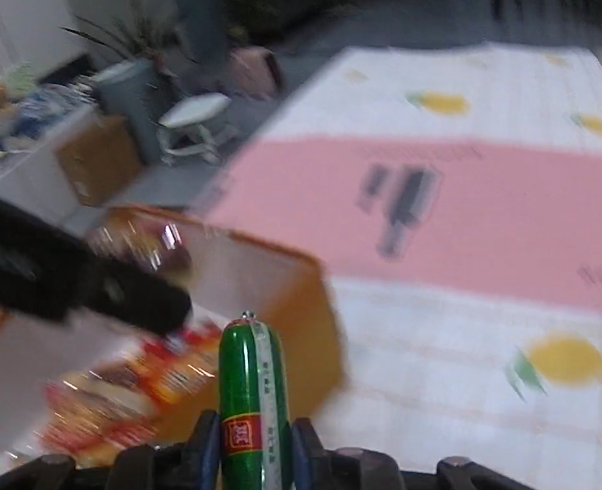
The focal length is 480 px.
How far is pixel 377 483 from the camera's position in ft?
0.255

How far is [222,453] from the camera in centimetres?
11.2

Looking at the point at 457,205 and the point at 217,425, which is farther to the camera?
the point at 457,205

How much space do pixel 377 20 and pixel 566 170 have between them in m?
3.068

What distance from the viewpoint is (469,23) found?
2765 mm

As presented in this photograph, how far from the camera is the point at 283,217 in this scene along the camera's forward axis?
552 mm

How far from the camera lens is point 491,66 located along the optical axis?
825 mm

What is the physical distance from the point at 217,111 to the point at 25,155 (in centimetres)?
71.1

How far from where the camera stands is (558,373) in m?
0.310

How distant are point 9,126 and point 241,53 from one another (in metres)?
1.050

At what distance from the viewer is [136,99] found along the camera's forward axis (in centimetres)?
170.7

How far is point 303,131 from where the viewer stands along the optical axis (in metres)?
0.732

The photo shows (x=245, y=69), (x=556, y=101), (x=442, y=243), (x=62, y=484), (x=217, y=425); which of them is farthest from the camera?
(x=245, y=69)

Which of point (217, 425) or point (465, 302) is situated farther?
point (465, 302)

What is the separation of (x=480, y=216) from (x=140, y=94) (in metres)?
1.561

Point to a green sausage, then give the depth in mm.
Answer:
[254, 427], 114 mm

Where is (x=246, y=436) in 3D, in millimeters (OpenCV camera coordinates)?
(-13, 47, 112)

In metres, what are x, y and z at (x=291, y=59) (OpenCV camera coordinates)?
(-0.038, -1.072, 2.674)
